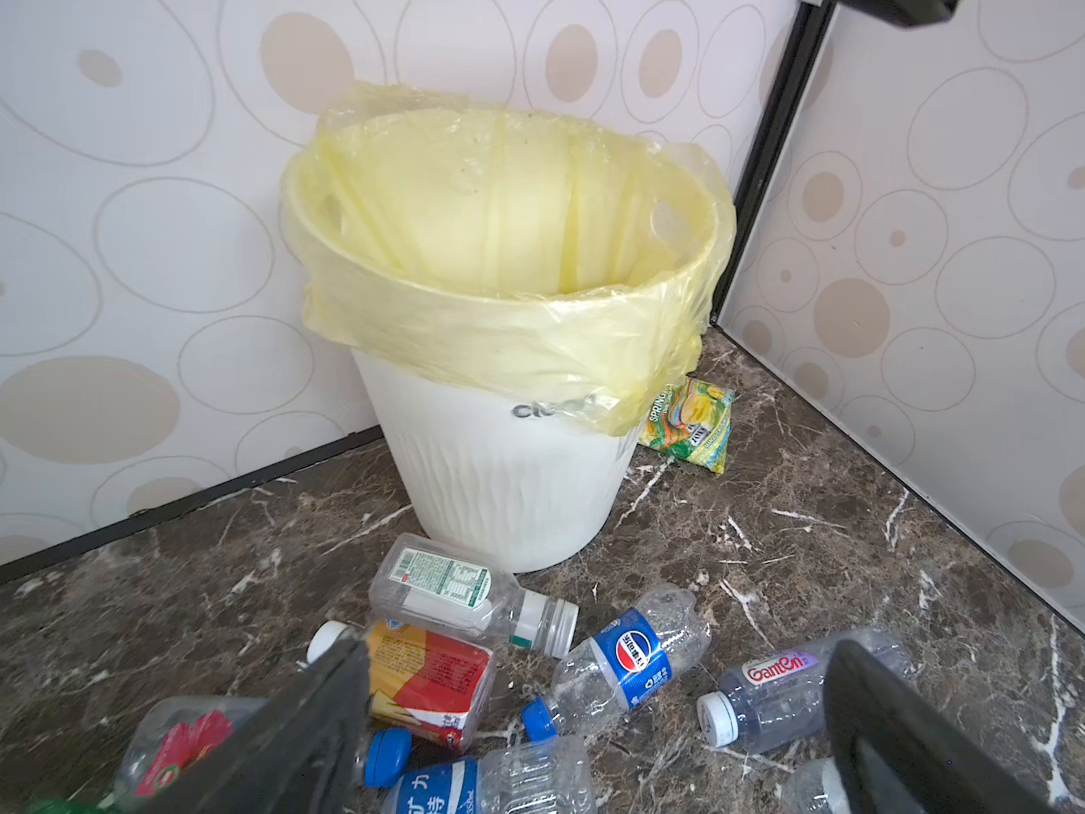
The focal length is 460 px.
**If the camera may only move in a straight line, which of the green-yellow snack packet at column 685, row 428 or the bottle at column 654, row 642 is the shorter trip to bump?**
The bottle

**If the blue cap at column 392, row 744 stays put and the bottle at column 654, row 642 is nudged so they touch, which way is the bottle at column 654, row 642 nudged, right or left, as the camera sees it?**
Left

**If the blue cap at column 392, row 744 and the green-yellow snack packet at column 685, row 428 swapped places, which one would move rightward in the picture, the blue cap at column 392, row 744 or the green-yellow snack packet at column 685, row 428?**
The blue cap

